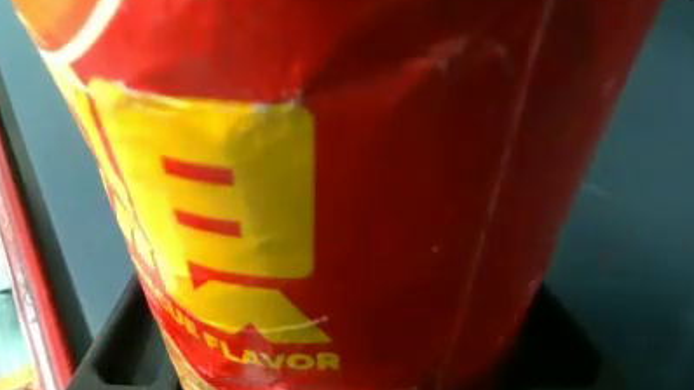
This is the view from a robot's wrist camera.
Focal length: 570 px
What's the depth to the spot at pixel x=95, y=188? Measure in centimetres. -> 24.0
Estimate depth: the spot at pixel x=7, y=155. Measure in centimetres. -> 25.2
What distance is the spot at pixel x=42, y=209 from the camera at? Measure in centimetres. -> 23.2
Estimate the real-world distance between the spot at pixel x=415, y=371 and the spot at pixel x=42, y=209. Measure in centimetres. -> 21.3
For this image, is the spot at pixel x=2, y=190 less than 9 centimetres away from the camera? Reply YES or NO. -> NO
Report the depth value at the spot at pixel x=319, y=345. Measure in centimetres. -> 6.3
